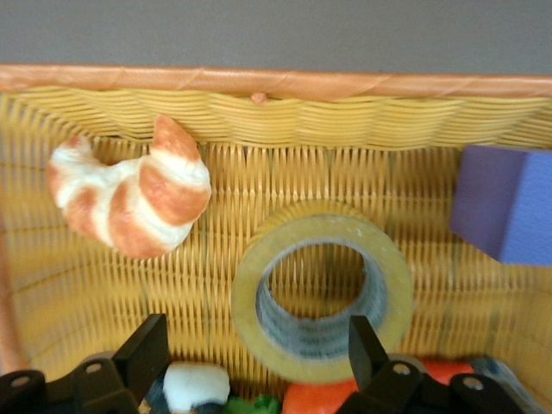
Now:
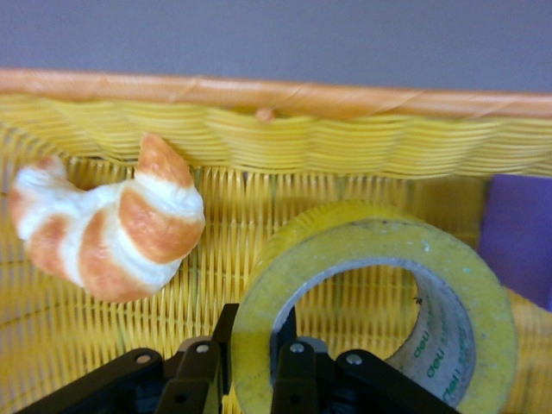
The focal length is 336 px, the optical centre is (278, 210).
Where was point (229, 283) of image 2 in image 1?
[234, 243]
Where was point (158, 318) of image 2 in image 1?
[174, 274]
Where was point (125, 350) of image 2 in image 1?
[147, 302]
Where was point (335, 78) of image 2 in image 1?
[324, 60]
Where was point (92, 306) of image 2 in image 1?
[118, 264]
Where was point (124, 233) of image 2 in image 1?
[144, 200]
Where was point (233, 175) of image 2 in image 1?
[235, 149]
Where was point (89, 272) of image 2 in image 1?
[117, 233]
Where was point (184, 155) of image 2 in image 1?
[191, 133]
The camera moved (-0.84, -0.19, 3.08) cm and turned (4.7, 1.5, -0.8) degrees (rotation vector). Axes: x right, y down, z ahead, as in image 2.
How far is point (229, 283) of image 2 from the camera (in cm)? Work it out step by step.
Same point in image 1: (234, 243)
Lens distortion: small
With the camera's turn undone = (234, 243) rotated by (-4.7, -1.5, 0.8) degrees = (224, 271)
Parallax in y = 271 - 283 = -12 px
Pixels from centre = 271 - 210 = 61 px
Depth = (focal length · move down - pixels from centre · move ahead) / parallax = (336 · (-0.19) - 61 · 3.08) / (-12) = (-63.84 - 187.88) / (-12) = -251.72 / (-12) = 21.0 cm
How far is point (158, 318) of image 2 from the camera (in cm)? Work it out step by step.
Same point in image 1: (174, 274)
Lens distortion: small
With the camera's turn undone = (174, 274) rotated by (-4.7, -1.5, 0.8) degrees = (161, 302)
Parallax in y = 302 - 318 = -16 px
Pixels from centre = 302 - 210 = 92 px
Depth = (focal length · move down - pixels from centre · move ahead) / parallax = (336 · (-0.19) - 92 · 3.08) / (-16) = (-63.84 - 283.36) / (-16) = -347.2 / (-16) = 21.7 cm
